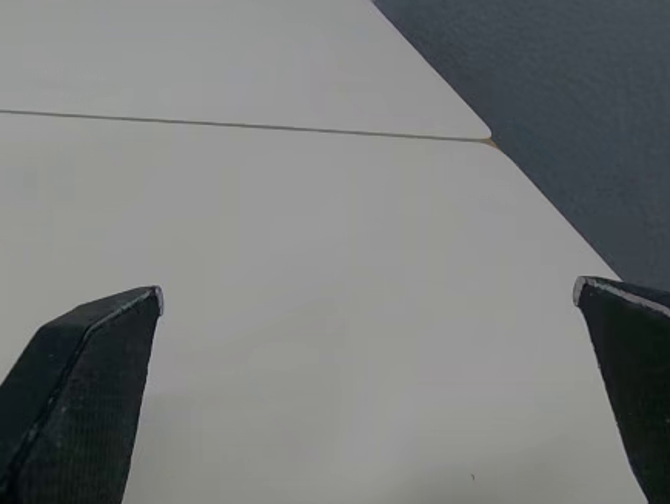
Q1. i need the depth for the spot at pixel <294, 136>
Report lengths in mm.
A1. 267 millimeters

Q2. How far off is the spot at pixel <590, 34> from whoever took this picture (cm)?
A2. 44.9 centimeters

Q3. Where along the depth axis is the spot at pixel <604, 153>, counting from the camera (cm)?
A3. 44.7 centimeters

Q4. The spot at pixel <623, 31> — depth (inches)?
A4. 16.8 inches

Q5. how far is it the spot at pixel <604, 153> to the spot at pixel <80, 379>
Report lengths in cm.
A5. 45.1 centimeters

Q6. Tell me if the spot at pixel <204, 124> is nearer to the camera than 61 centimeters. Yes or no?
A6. Yes

